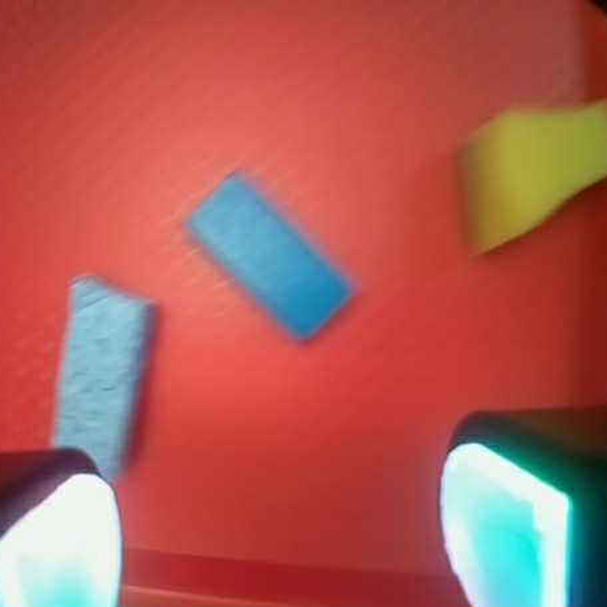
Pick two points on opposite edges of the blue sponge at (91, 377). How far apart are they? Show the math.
Physical span: about 2.7 cm
Endpoints: (61, 374), (140, 384)
Span in pixels = sqrt((140 - 61)^2 + (384 - 374)^2) = 80 px
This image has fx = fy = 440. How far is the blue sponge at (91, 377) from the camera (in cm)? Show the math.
Depth = focal length * physical span / span in pixels = 440 * 2.7 / 80 = 14.8 cm
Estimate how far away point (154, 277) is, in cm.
16.9
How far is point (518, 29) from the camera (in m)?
0.17
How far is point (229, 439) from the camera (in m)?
0.17
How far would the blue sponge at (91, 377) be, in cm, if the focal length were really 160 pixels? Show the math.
Depth = focal length * physical span / span in pixels = 160 * 2.7 / 80 = 5.4 cm
